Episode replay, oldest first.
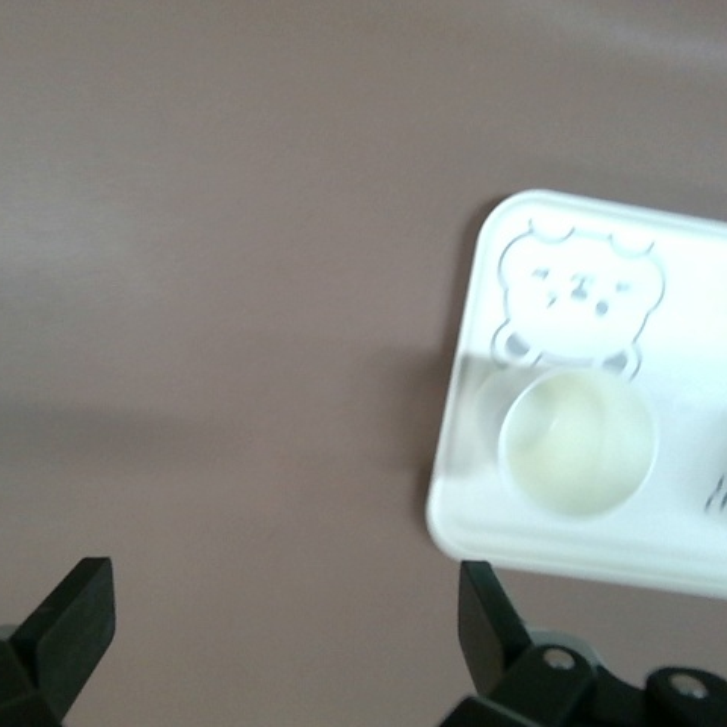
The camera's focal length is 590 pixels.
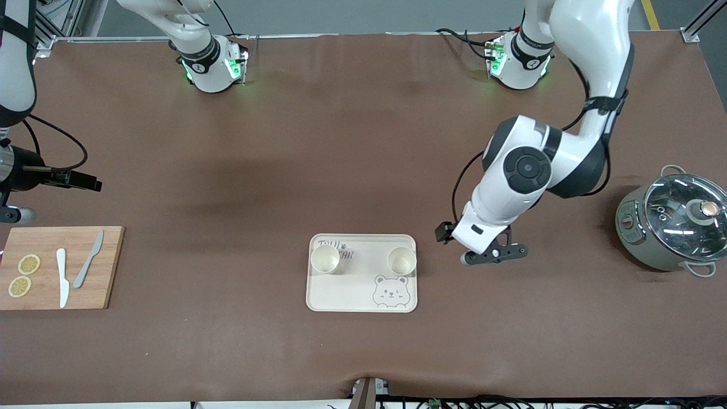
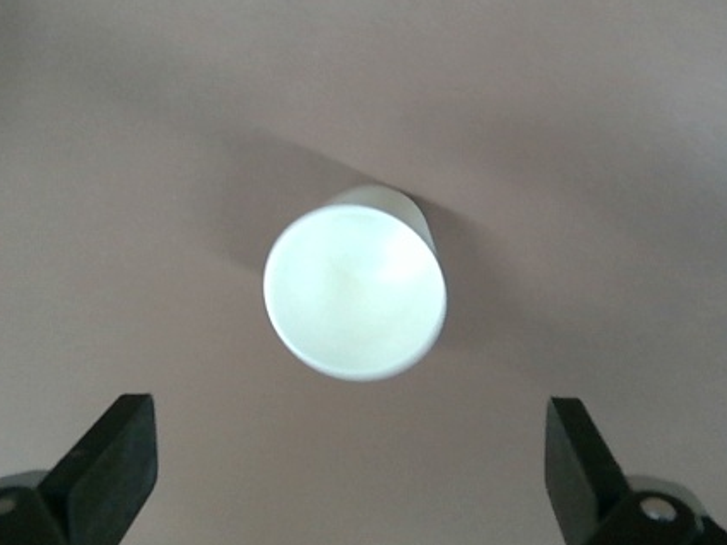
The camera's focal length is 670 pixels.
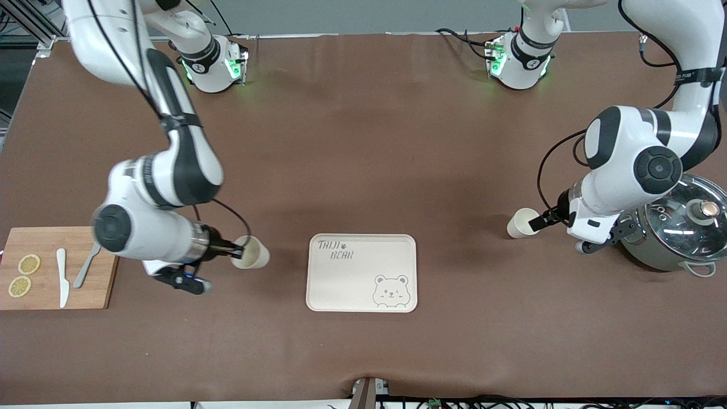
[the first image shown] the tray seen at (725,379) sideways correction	right 0.258 metres
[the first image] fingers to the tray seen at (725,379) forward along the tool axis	0.199 metres
